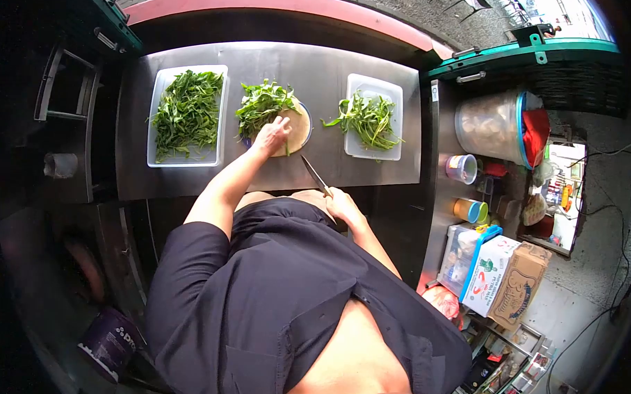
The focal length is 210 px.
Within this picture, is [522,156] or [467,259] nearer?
[522,156]

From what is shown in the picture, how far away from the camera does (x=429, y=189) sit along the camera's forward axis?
3.257 ft

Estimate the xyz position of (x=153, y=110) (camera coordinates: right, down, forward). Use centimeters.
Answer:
(-56.6, -29.6, 53.7)

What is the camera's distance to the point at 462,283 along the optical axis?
942mm

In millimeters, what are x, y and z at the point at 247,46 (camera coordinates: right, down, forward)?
(-257, -555, 617)

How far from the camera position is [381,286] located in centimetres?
28.0

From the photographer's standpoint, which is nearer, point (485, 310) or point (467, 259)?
point (485, 310)

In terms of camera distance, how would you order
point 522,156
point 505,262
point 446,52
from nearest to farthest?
point 522,156, point 505,262, point 446,52

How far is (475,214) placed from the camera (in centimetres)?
96.7

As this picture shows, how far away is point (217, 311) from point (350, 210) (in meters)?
0.446

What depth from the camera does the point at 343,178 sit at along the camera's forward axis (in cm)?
87.7

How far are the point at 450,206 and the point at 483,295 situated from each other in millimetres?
537

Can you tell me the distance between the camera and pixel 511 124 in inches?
22.87

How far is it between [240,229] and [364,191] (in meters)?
1.325

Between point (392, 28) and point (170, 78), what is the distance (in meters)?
1.006

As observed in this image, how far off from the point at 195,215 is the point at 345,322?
0.284m

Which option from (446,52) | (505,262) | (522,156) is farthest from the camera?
(446,52)

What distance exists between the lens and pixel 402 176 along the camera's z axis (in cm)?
117.1

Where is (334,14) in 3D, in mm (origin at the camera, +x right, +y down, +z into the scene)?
(74, -805, 683)

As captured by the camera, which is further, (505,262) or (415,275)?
(415,275)

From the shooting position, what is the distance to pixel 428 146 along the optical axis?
953mm

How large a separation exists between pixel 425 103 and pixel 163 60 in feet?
3.916

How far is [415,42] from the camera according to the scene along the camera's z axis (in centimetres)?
80.3
